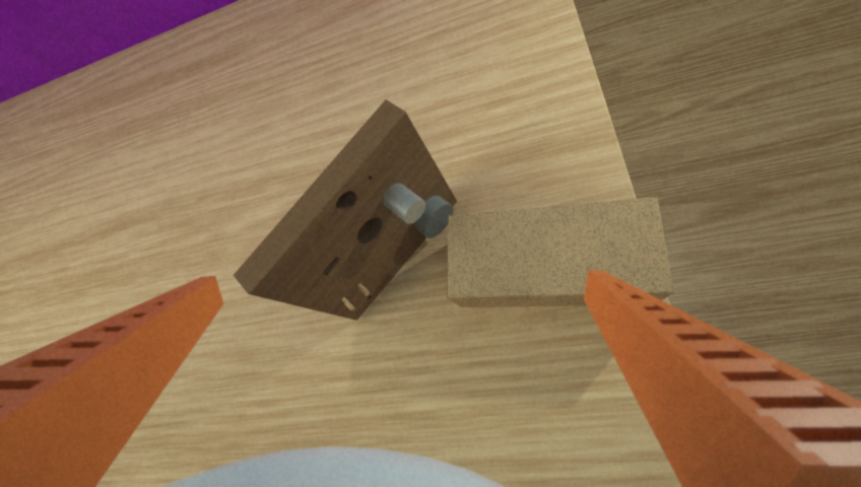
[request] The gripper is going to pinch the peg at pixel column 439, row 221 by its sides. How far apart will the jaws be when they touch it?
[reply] 3.9 centimeters
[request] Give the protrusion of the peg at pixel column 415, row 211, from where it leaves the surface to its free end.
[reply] 2.6 centimeters
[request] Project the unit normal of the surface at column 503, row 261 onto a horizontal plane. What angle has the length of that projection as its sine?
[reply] 0°
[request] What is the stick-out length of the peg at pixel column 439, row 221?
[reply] 1.5 centimeters
